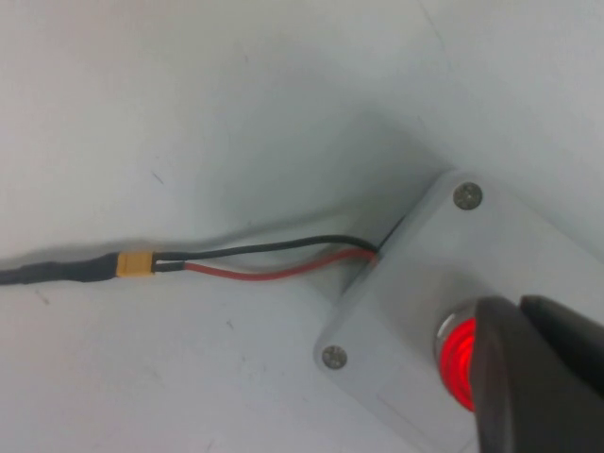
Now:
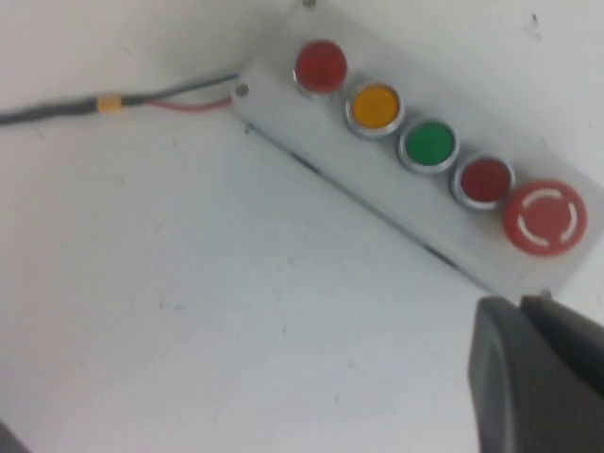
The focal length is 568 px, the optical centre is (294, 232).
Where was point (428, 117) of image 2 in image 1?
out of view
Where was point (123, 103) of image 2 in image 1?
[154, 264]
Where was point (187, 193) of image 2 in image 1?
[249, 400]
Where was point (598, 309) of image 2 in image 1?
out of view
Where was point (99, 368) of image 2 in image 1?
out of view
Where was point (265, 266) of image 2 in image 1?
out of view
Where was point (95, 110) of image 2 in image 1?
[114, 275]
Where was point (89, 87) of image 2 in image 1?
[107, 233]
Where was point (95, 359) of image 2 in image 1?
out of view
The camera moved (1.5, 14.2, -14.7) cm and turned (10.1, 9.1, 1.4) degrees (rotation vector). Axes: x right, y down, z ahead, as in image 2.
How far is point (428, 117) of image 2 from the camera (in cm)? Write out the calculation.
Match in image 1: out of view, so can't triangulate
Depth by eye ≈ 29.5 cm
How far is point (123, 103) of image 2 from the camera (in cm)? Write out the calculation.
Match in image 1: (154, 264)
Lens distortion: small
Corrected for the turn = (154, 264) rotated by (-10.1, -9.1, -1.4) degrees = (50, 376)
Shift in y = 376 - 103 = 273 px
Pixels from centre = 376 - 232 = 144 px
Depth = (focal length × move down - pixels from centre × move ahead) / shift = (568 × 14.2 - 144 × (-14.7)) / 273 = (8065.6 - (-2116.8)) / 273 = 10182.4 / 273 = 37.3 cm
